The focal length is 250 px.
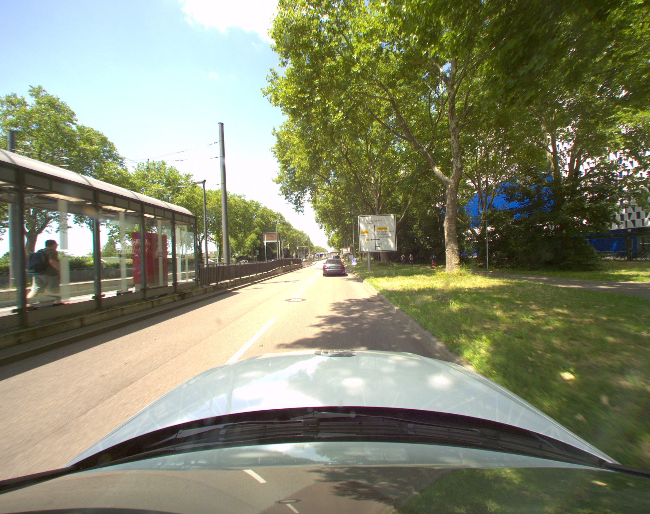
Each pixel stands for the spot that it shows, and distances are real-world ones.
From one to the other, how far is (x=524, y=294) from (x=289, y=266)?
959 inches

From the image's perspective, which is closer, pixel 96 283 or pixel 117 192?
pixel 96 283

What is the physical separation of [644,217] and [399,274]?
28.8 m

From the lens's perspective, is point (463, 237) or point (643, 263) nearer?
point (643, 263)

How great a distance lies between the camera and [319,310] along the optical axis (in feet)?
24.1

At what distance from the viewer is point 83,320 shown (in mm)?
5381

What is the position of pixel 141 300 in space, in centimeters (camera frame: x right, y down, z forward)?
(-523, 123, 723)

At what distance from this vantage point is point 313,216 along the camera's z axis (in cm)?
7583

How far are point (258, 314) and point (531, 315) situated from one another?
6338 mm

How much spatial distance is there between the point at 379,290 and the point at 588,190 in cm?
1886

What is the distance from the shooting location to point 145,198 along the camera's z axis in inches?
318

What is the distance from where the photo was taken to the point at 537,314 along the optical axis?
4795 mm

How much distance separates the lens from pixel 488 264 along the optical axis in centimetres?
2677

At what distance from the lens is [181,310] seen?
25.3ft

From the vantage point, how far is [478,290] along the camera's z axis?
26.6ft

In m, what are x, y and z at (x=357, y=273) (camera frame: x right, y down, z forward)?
(2.70, 1.33, 20.44)

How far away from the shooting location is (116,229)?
37335 millimetres

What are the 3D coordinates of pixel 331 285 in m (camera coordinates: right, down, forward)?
(0.35, 1.56, 13.65)

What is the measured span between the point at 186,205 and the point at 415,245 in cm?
3878

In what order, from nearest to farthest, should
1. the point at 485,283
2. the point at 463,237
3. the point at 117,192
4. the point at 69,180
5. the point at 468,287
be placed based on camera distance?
the point at 69,180 → the point at 117,192 → the point at 468,287 → the point at 485,283 → the point at 463,237

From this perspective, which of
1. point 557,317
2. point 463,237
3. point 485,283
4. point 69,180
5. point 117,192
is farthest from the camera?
point 463,237

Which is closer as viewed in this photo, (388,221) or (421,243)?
(388,221)

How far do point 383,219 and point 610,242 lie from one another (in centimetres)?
2783
